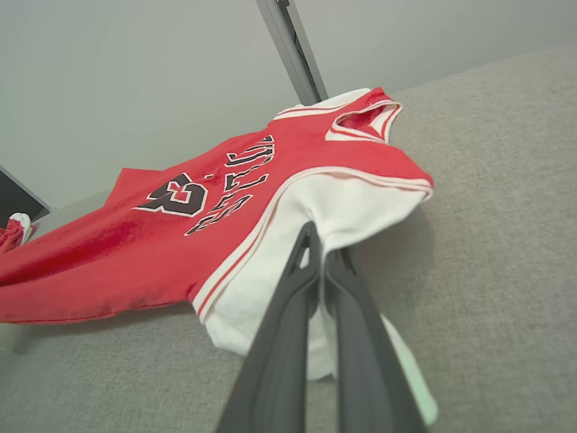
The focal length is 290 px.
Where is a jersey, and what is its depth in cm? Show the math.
Position in the image: (151, 253)
Endpoints: (21, 322), (390, 122)
Apparent size = √((390 − 21)² + (322 − 122)²) = 420 px
Actual size ≈ 34.4 cm
Distance = focal length × actual size / apparent size = 290 × 34.4 / 420 = 23.8 cm
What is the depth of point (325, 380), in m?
0.132
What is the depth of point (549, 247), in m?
0.144
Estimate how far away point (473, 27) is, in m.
0.525
